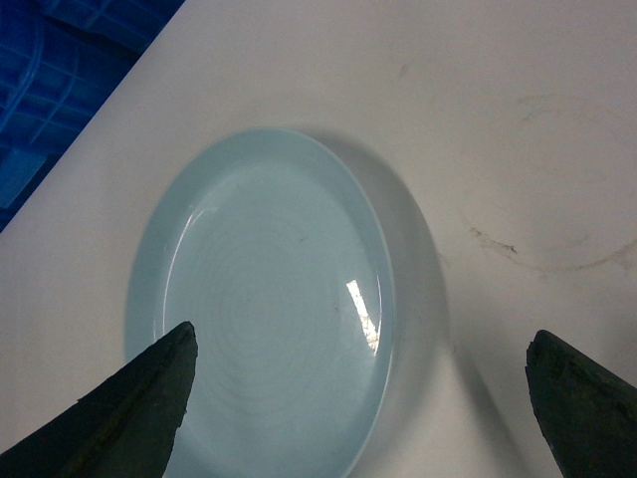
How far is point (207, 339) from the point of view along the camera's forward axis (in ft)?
0.739

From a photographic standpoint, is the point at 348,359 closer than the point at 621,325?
No

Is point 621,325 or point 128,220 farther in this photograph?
point 128,220

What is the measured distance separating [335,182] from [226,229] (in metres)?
0.078

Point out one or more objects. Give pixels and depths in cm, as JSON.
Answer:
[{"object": "blue tray", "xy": [263, 300], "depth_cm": 20.5}]

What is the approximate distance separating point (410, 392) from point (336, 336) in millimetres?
40

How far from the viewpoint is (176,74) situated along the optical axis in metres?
0.295

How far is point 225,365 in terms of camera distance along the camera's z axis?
0.214 meters

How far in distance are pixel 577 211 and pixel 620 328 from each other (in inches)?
1.54

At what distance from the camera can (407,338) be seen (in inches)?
6.26

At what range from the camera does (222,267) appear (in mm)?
227

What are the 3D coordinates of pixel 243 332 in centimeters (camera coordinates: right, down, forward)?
(-4.4, 4.4, 21.0)

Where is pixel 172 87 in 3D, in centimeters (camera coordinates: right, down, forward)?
(-11.5, -12.1, 29.6)

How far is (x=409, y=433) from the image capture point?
0.501ft

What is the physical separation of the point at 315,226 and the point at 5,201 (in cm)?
41.3

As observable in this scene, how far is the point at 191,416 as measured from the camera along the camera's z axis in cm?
22.2

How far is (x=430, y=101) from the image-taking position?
0.170m

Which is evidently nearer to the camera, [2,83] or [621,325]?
[621,325]
